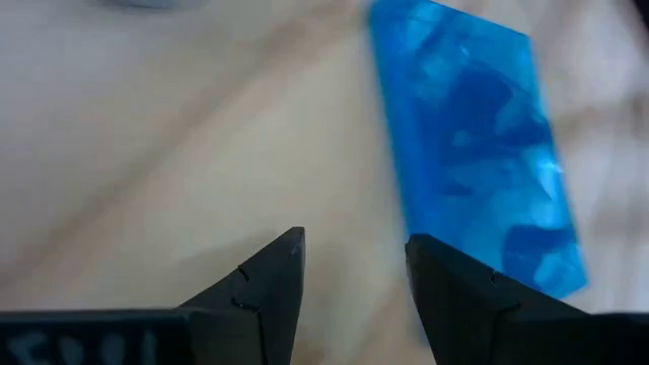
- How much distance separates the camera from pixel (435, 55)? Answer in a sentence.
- Pixel (435, 55) sits 20.5 cm from the camera.
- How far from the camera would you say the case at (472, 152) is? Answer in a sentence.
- The range from the camera to the case at (472, 152) is 21.7 cm.
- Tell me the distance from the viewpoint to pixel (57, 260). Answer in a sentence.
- The camera depth at pixel (57, 260) is 9.6 cm.
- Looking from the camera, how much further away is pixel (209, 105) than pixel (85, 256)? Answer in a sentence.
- The difference in camera distance, pixel (209, 105) minus pixel (85, 256), is 3.1 cm.
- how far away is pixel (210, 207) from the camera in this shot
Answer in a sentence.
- Seen from the camera, pixel (210, 207) lies at a depth of 12.3 cm.
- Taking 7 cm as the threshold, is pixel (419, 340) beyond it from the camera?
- Yep
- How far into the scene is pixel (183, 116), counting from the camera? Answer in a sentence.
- The estimated depth of pixel (183, 116) from the camera is 12.4 cm.
